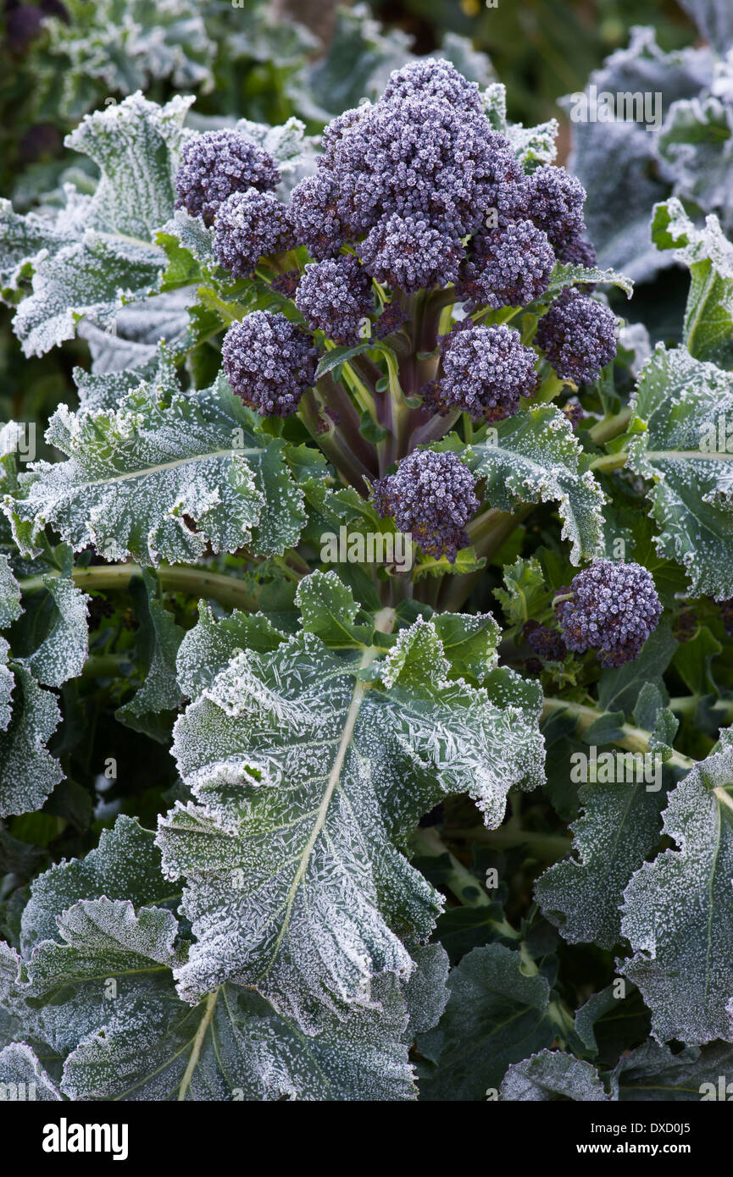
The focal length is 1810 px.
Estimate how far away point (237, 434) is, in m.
0.678
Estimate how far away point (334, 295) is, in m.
0.633
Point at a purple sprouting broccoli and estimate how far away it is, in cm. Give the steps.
Pixel: (430, 500)
Edges: (403, 458), (460, 549)
Span in the image = √((460 - 403)² + (549 - 458)²) = 107 px
Real span ≈ 3.7 cm
Depth = focal length × real span / span in the image = 1810 × 3.7 / 107 = 62.6 cm
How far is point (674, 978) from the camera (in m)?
0.651
